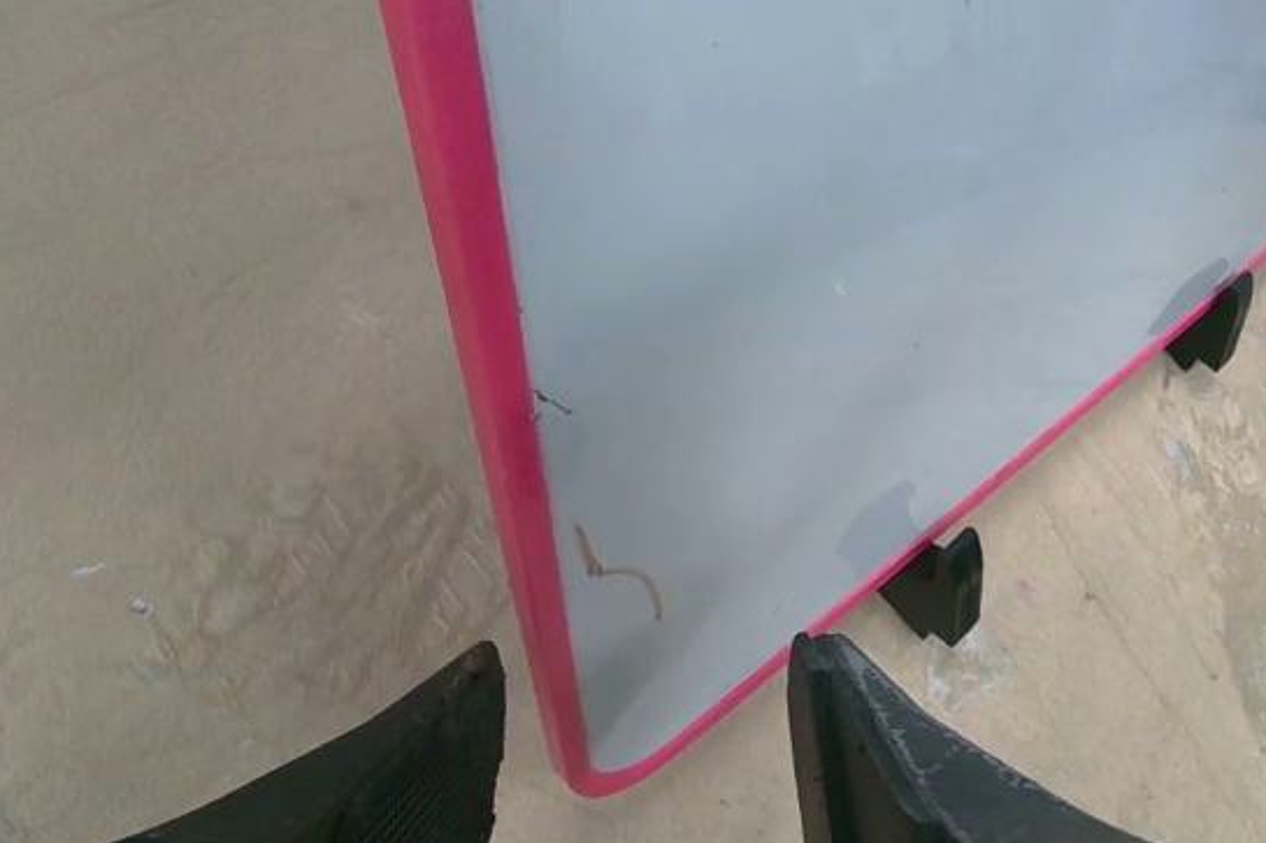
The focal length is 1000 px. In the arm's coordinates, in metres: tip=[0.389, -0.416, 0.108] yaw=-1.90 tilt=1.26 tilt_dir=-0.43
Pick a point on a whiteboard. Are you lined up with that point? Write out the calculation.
Whiteboard: at (856, 173)
Going straight down, the gripper lands at: (625, 686)
Offset right in the picture: about 0.012 m
Offset up in the picture: about 0.053 m
Picture right, in the arm's axes = (cos(yaw), sin(yaw)) = (cos(-1.90), sin(-1.90)) = (-0.323, -0.946)
Picture up, in the arm's axes = (-sin(yaw), cos(yaw)) = (0.946, -0.323)
Move = offset right * picture right + offset up * picture up = 0.012 * (-0.323, -0.946) + 0.053 * (0.946, -0.323) = (0.046, -0.028) m
Goal = tip + move = (0.389, -0.416) + (0.046, -0.028) = (0.435, -0.444) m
Length of the move = sqrt(0.046^2 + (-0.028)^2) = 0.054 m
Lined up (within 0.02 m)? 0.054 >= 0.02, so no
